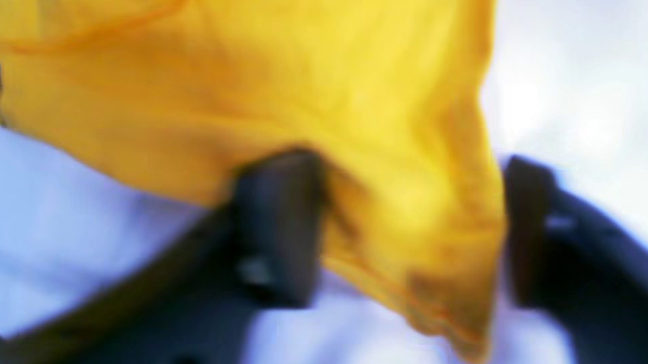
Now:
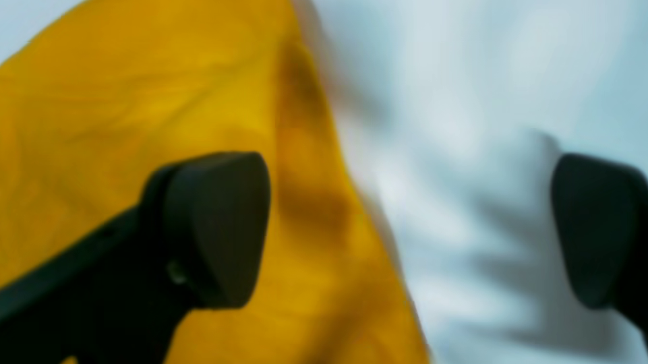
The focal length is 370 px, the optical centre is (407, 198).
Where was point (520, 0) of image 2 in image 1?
out of view
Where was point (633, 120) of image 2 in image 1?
out of view
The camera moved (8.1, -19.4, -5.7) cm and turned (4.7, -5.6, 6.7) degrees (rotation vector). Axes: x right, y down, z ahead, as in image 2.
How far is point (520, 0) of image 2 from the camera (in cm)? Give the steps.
In image 1: out of view, so can't triangulate
Estimated depth ≈ 12.8 cm
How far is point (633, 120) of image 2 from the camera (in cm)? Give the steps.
In image 1: out of view, so can't triangulate
Estimated depth ≈ 12.3 cm
